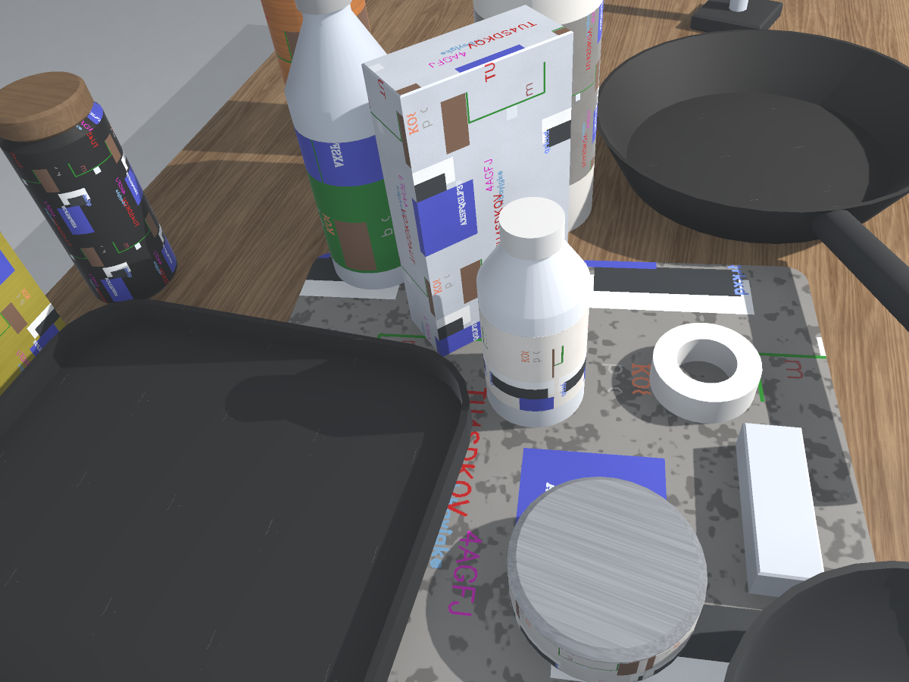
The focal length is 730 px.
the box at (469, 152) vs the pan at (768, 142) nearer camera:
the box
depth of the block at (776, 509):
33.6 cm
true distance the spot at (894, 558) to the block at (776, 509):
6.0 cm
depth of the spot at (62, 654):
34.0 cm
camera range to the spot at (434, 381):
43.0 cm
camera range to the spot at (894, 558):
33.8 cm
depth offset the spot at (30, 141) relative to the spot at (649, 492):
7.6 cm
